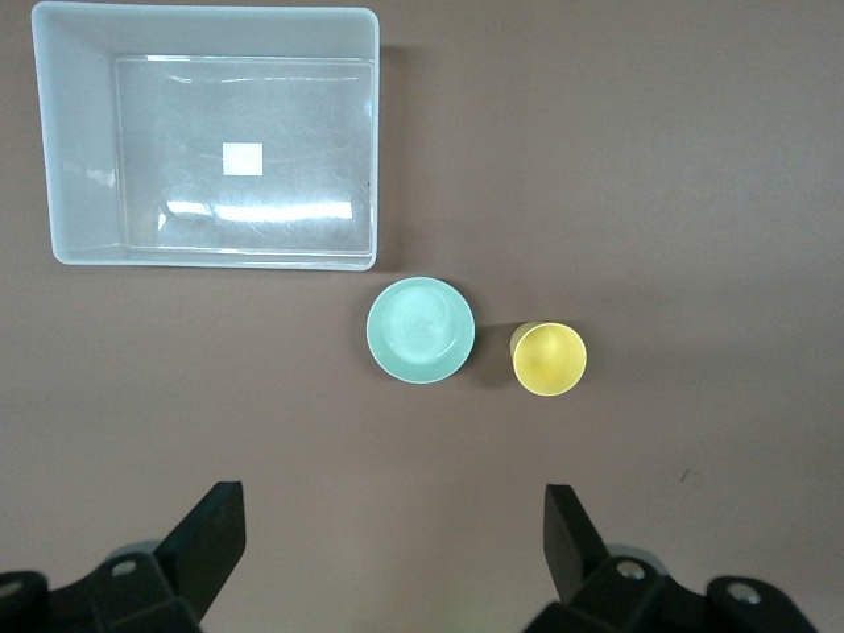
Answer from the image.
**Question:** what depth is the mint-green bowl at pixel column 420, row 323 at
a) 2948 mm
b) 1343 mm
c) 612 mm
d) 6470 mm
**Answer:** c) 612 mm

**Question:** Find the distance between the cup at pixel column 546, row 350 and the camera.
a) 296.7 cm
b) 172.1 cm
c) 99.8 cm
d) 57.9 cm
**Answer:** d) 57.9 cm

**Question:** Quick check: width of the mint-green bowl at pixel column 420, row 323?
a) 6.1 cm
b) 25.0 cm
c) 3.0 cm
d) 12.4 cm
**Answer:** d) 12.4 cm

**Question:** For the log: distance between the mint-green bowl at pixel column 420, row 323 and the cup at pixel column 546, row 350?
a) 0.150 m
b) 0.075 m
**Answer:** a) 0.150 m

